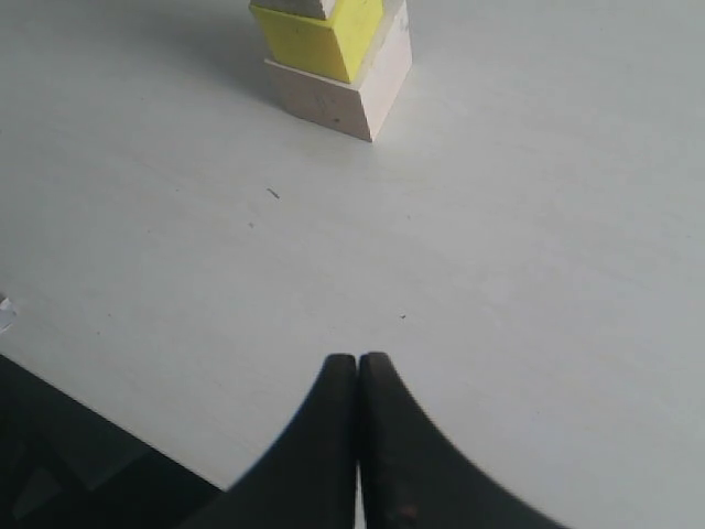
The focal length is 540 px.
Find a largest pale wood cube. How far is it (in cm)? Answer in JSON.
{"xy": [354, 109], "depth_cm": 40.5}
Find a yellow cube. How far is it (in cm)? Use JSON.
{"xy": [328, 49], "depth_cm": 34.7}
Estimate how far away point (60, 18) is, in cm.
55.4
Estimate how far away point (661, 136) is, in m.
0.407
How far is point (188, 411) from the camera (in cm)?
41.4
